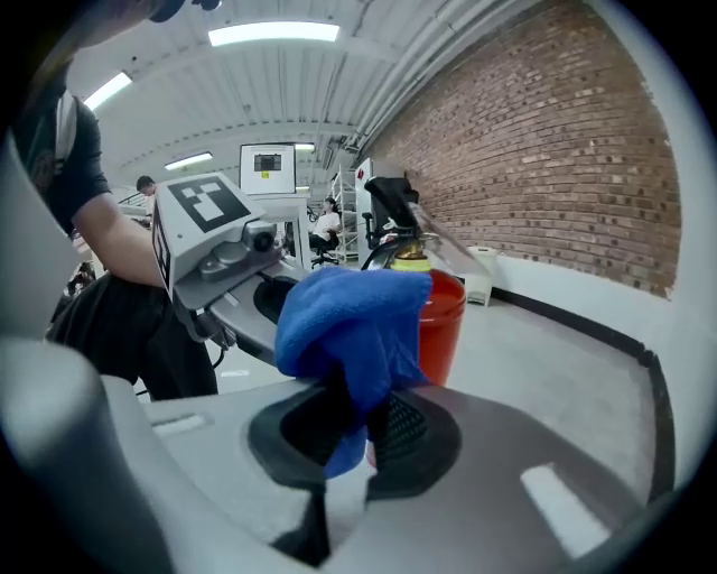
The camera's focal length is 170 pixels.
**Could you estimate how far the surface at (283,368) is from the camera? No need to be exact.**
0.08 m

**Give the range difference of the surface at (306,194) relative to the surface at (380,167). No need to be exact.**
-0.97 m

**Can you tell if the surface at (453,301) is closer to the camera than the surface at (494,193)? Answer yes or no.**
yes

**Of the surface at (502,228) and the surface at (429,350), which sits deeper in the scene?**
the surface at (502,228)

